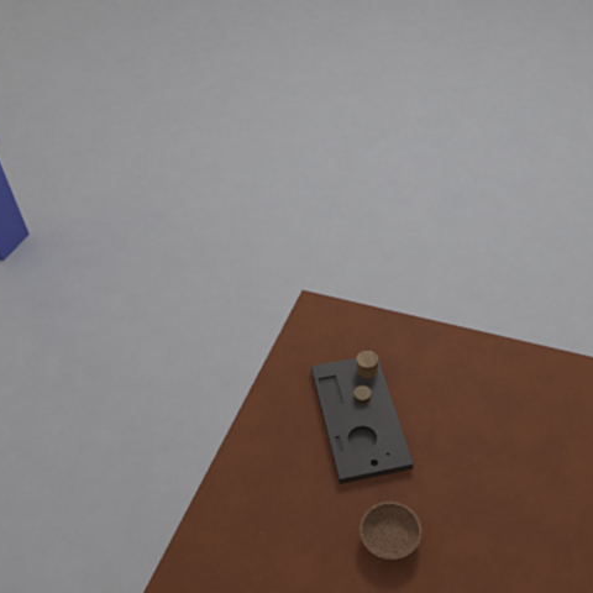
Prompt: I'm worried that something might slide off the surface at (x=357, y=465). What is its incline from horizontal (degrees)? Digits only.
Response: 0

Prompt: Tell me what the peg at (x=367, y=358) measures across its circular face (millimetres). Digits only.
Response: 33

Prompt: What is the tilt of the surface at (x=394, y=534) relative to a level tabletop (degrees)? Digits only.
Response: 0

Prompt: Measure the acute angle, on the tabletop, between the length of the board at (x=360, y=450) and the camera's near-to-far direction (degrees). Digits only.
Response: 7

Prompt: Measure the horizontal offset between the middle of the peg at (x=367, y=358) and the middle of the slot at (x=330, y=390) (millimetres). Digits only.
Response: 69

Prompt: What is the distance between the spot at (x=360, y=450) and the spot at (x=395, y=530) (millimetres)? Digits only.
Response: 127

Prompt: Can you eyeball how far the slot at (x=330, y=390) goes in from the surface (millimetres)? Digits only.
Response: 5

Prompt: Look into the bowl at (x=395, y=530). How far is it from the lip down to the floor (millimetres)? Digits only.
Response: 18

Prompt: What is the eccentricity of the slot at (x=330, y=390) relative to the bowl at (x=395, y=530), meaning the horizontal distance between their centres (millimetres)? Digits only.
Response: 246

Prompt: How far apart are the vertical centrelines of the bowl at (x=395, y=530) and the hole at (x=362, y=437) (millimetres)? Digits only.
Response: 151

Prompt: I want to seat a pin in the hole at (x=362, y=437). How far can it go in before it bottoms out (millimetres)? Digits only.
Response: 11

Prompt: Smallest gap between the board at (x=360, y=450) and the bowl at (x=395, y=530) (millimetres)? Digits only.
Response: 53

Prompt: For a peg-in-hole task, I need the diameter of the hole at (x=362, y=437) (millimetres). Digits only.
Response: 42

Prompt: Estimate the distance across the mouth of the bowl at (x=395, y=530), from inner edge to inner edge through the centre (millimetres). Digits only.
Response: 73

